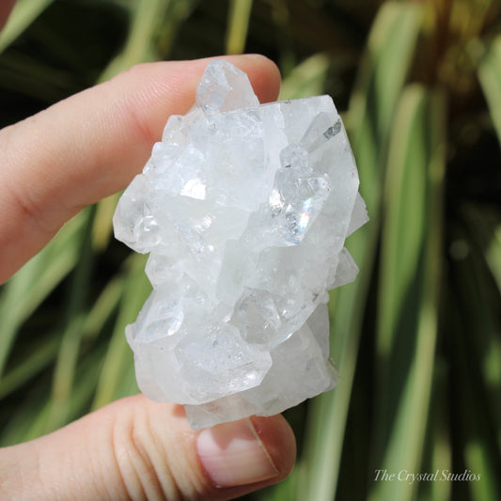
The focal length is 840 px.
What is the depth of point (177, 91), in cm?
18.9
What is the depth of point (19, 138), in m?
0.188
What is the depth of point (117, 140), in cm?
19.3
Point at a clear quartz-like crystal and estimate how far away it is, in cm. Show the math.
Location: (241, 249)
Edge pixels: (221, 421), (246, 77)
Apparent size = √((246 - 221)² + (421 - 77)²) = 345 px
Actual size ≈ 6.3 cm
Distance from the camera = focal length · actual size / apparent size = 840 · 6.3 / 345 = 15.3 cm
